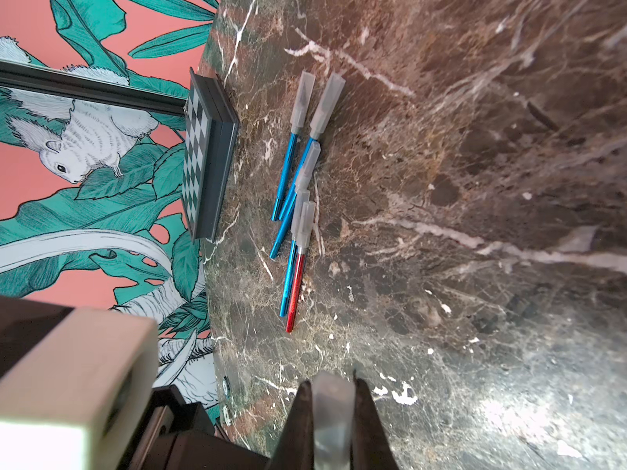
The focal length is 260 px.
Is point 293,443 more than 30 millimetres from where the picture was taken? yes
How long would a straight line from point 609,40 to point 424,68 be? roughly 76 millimetres
How far is point 573,216 to point 259,406? They're about 434 millimetres apart.
Is it the case that point 259,406 is closer to the camera than point 337,201? no
is point 609,40 closer than 200 millimetres to the camera yes
